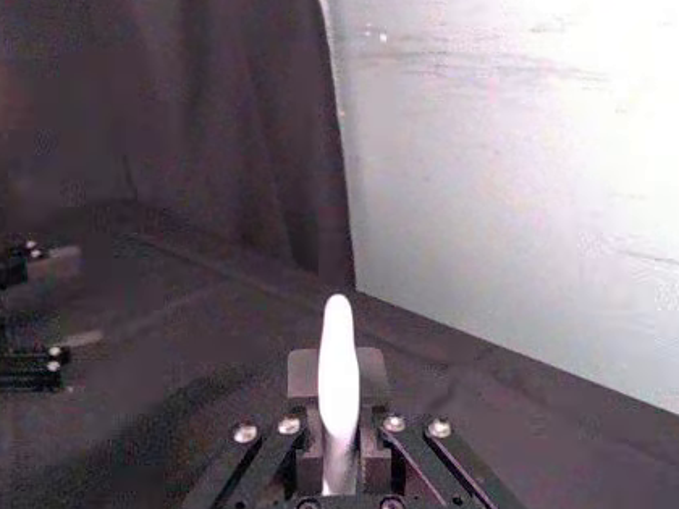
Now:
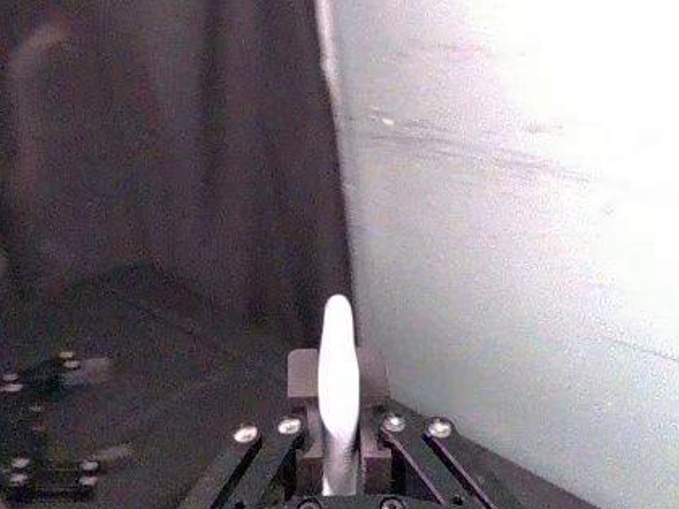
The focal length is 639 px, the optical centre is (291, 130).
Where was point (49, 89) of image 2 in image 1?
[18, 3]
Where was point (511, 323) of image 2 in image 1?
[515, 242]
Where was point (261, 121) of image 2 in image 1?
[247, 42]
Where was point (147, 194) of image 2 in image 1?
[129, 120]
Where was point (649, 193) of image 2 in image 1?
[664, 85]
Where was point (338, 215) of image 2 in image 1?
[331, 141]
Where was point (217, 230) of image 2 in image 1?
[204, 159]
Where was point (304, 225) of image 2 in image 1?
[296, 152]
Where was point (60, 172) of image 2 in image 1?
[34, 94]
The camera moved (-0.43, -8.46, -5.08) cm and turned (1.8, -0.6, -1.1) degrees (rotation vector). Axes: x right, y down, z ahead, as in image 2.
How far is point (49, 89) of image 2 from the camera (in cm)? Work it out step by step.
Match in image 1: (18, 3)
Lens distortion: small
With the camera's turn undone = (18, 3) rotated by (-1.8, 0.6, 1.1) degrees = (30, 19)
Shift in y = 19 - 89 = -70 px
Pixels from centre = 19 - 130 = -111 px
Depth = (focal length * move down - pixels from centre * move ahead) / shift = (639 * (-8.46) - (-111) * (-5.08)) / (-70) = (-5405.94 - 563.88) / (-70) = -5969.82 / (-70) = 85.3 cm
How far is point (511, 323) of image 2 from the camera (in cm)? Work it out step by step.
Match in image 1: (515, 242)
Lens distortion: small
With the camera's turn undone = (515, 242) rotated by (-1.8, 0.6, 1.1) degrees = (522, 268)
Shift in y = 268 - 323 = -55 px
Pixels from centre = 268 - 130 = 138 px
Depth = (focal length * move down - pixels from centre * move ahead) / shift = (639 * (-8.46) - 138 * (-5.08)) / (-55) = (-5405.94 - (-701.04)) / (-55) = -4704.9 / (-55) = 85.5 cm
